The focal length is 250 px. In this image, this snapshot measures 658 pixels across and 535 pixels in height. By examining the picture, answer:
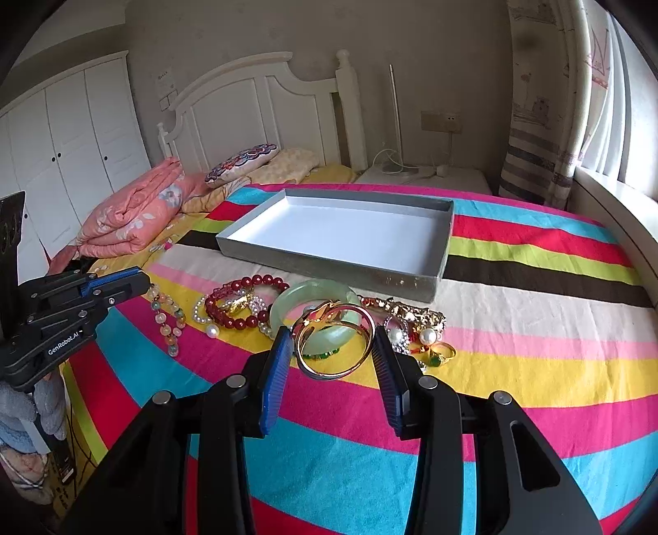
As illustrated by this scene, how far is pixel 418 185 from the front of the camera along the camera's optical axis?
2.653 ft

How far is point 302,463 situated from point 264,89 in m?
1.38

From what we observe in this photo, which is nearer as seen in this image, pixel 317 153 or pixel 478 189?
pixel 478 189

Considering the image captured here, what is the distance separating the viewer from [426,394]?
0.07 metres

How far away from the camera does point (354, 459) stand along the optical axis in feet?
0.42

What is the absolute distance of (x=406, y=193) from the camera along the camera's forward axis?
1.362 feet

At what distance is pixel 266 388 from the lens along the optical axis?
0.243ft

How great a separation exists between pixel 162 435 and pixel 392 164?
1.11 meters

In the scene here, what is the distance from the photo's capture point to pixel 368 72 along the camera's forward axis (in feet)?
2.71

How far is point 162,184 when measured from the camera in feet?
3.19

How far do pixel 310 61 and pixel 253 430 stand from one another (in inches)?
51.08

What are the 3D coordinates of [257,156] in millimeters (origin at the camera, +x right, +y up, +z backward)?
(-316, 493, -973)

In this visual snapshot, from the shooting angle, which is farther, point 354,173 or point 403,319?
point 354,173

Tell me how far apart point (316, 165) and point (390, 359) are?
1.16 meters

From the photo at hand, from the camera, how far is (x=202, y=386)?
0.18 m

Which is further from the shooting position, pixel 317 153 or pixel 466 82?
pixel 317 153

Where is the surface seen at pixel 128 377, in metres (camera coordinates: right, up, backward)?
(-0.221, -0.116, -0.191)
